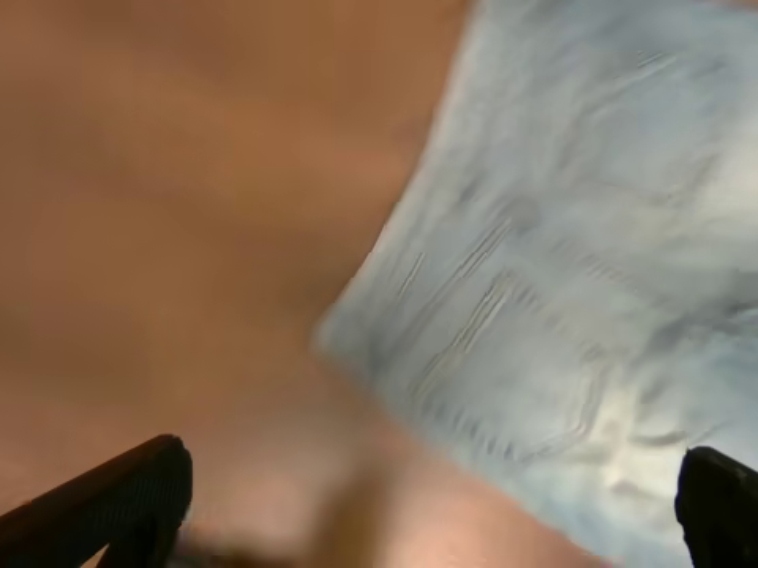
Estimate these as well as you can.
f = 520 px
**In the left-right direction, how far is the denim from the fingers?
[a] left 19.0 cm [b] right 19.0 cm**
[b]

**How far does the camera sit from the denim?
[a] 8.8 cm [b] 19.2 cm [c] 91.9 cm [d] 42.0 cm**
[d]

